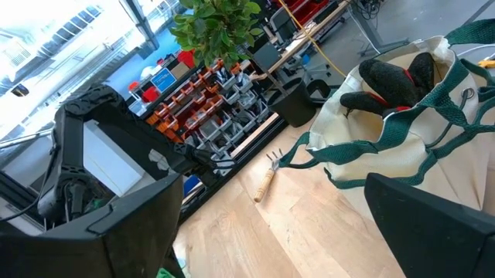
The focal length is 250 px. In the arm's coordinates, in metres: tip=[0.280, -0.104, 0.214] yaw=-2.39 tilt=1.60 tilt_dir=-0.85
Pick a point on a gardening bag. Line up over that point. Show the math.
Gardening bag: pixel (427, 146)
Where the gripper would land: below the image
Offset right in the image ≈ 0.094 m
Offset up in the image ≈ 0.092 m
Image right, in the arm's axes = (cos(yaw), sin(yaw)) = (cos(-2.39), sin(-2.39)) = (-0.731, -0.683)
Image up, in the arm's axes = (-sin(yaw), cos(yaw)) = (0.683, -0.731)
Move = offset right · image right + offset up · image up = 0.094 · (-0.731, -0.683) + 0.092 · (0.683, -0.731) = (-0.006, -0.131) m
Goal = tip + move = (0.280, -0.104) + (-0.006, -0.131) = (0.274, -0.235) m
Length of the move = √((-0.006)² + (-0.131)²) = 0.131 m
Lined up before moving (within 0.02 m)? 0.131 ≥ 0.02, so no
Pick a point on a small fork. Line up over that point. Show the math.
Small fork: pixel (264, 188)
Where the gripper would land: below the image
Offset right in the image ≈ -0.122 m
Offset up in the image ≈ 0.386 m
Image right, in the arm's axes = (cos(yaw), sin(yaw)) = (cos(-2.39), sin(-2.39)) = (-0.731, -0.683)
Image up, in the arm's axes = (-sin(yaw), cos(yaw)) = (0.683, -0.731)
Move = offset right · image right + offset up · image up = -0.122 · (-0.731, -0.683) + 0.386 · (0.683, -0.731) = (0.353, -0.199) m
Goal = tip + move = (0.280, -0.104) + (0.353, -0.199) = (0.633, -0.303) m
Length of the move = √(0.353² + (-0.199)²) = 0.405 m
Lined up before moving (within 0.02 m)? 0.405 ≥ 0.02, so no
